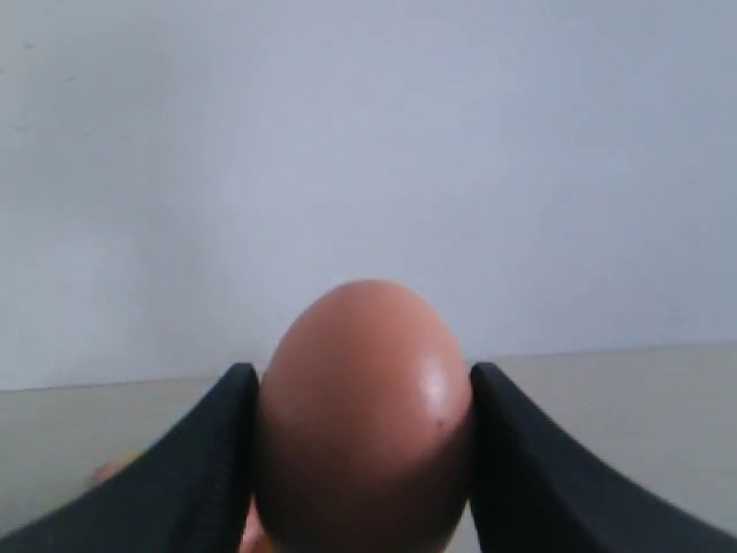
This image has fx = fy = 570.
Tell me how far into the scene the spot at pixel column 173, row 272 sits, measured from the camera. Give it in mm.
563 mm
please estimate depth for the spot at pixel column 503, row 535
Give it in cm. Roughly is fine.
10 cm
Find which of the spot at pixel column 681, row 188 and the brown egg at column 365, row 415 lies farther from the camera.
The spot at pixel column 681, row 188
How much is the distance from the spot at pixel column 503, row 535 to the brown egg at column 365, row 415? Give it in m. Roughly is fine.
0.03 m
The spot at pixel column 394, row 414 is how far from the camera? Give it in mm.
91 mm
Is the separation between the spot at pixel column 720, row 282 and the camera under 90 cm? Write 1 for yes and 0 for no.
1
